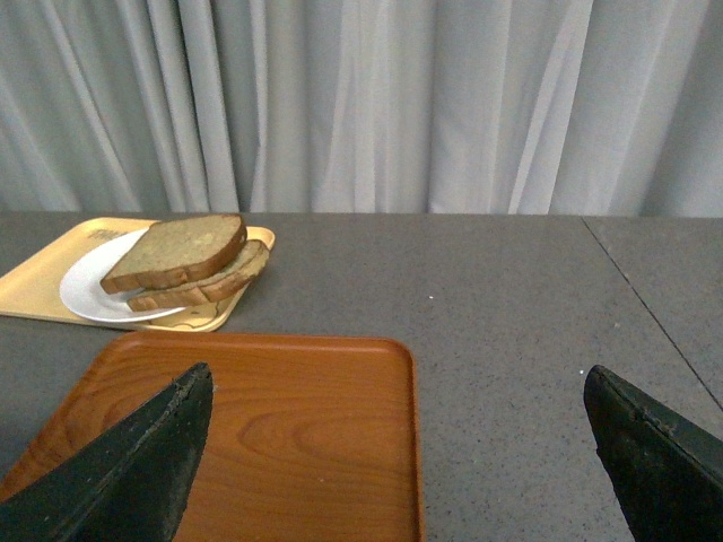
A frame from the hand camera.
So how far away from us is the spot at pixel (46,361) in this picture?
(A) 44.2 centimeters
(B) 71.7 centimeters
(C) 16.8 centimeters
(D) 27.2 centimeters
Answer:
A
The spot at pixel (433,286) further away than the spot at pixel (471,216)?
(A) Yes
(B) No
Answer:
B
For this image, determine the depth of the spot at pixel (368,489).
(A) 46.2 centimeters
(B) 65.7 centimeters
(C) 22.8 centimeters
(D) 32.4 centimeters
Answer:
D
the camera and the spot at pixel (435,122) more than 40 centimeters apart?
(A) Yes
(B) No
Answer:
A
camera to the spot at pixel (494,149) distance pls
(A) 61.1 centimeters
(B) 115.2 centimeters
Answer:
A
